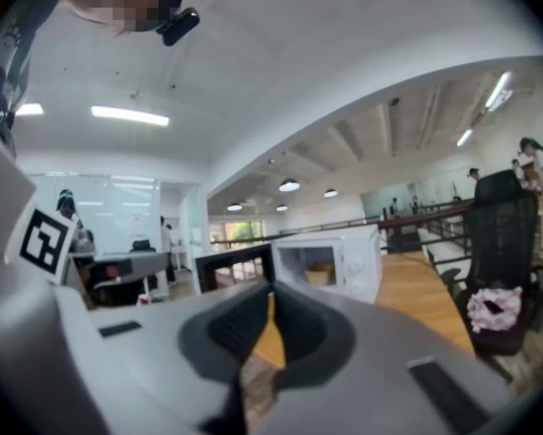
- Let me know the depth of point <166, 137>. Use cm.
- Its depth is about 269.6 cm.
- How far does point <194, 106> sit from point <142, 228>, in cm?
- Straight line: 262.8 cm.
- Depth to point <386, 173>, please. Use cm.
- That's 460.3 cm.
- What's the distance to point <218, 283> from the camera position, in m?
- The depth is 0.461 m.
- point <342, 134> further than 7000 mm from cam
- No.
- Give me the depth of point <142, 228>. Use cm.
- 218.0 cm, roughly.
